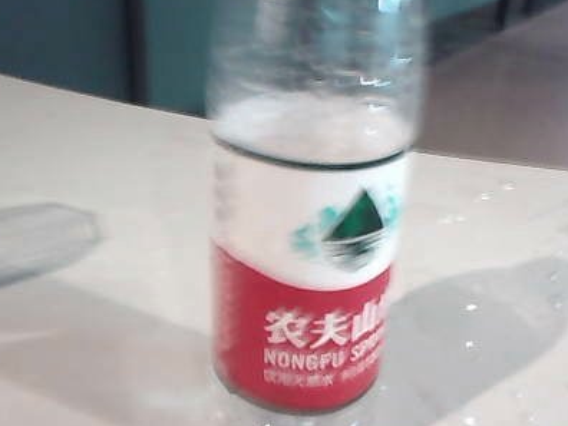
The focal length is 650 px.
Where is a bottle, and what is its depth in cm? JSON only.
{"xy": [314, 78], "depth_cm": 17.2}
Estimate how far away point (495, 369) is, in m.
0.297
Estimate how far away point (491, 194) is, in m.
0.466
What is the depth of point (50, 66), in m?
1.658
